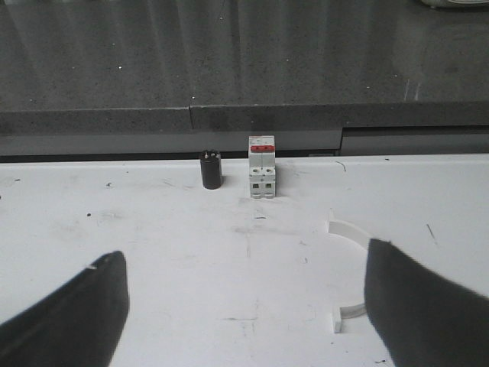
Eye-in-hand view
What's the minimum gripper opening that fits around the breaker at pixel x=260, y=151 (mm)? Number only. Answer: 34
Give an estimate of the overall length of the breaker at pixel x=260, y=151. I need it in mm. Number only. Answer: 83
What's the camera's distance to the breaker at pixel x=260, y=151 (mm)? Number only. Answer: 492
